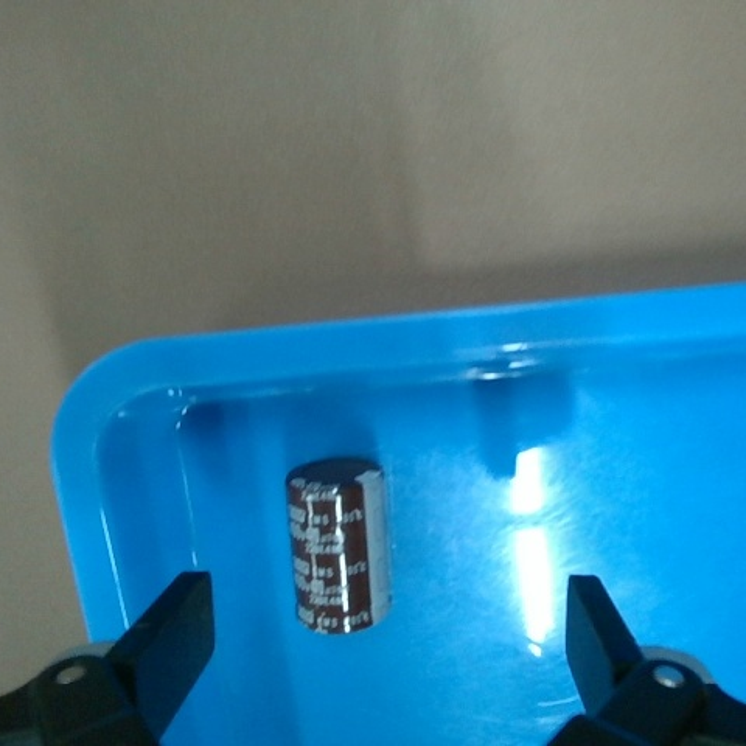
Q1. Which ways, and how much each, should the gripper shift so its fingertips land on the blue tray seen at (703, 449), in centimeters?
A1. Right 10.1 cm, then up 3.6 cm, then forward 3.6 cm.

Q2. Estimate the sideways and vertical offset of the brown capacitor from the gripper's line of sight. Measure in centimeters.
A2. Left 1.5 cm, then up 1.4 cm.

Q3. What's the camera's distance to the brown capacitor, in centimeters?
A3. ~17.2 cm.

